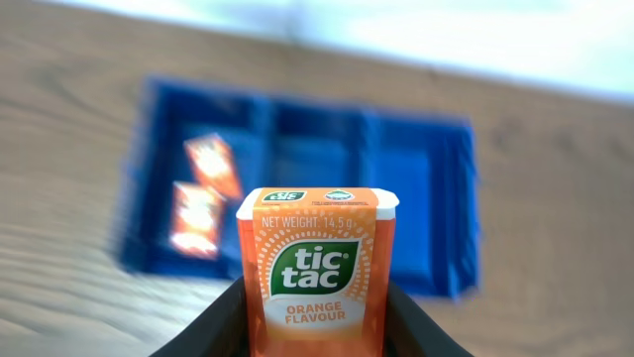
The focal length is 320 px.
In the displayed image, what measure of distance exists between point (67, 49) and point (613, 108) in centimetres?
68.7

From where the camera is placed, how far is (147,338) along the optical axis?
290mm

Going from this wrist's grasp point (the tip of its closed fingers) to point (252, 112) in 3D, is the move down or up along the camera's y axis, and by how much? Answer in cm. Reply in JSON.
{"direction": "up", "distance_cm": 10.1}

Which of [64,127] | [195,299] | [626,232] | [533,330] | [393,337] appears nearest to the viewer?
[393,337]

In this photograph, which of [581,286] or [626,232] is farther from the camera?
[626,232]

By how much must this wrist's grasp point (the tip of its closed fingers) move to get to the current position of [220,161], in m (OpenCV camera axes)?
(-0.090, -0.054, 0.226)

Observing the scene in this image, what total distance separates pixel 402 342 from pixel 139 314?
302 millimetres

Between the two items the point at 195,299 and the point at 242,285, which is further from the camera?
the point at 195,299

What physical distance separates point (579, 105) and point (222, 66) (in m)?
0.469

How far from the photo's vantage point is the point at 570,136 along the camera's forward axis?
416 millimetres

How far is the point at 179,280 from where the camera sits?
1.003ft

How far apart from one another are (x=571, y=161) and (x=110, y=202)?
1.772ft

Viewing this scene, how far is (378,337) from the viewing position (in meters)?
0.070

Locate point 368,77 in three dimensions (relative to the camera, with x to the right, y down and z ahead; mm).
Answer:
(71, -124, 391)

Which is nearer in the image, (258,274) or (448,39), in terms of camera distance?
(258,274)

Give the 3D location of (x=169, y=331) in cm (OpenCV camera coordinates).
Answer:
(-12.9, 14.0, 29.4)

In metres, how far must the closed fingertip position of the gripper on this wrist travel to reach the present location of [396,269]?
0.253

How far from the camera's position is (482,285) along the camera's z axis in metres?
0.349

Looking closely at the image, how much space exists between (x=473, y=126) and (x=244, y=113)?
279mm

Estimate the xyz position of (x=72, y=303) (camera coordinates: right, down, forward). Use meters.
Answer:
(-0.215, 0.113, 0.288)

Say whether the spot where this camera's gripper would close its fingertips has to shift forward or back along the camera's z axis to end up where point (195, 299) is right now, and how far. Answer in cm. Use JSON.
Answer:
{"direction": "forward", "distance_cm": 20.7}

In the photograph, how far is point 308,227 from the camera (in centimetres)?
7.1

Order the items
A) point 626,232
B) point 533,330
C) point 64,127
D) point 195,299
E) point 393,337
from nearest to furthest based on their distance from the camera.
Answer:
1. point 393,337
2. point 195,299
3. point 64,127
4. point 533,330
5. point 626,232

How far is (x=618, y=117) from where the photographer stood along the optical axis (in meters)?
0.435

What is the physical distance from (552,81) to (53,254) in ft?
1.989

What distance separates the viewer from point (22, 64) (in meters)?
0.333

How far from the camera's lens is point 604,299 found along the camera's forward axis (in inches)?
14.46
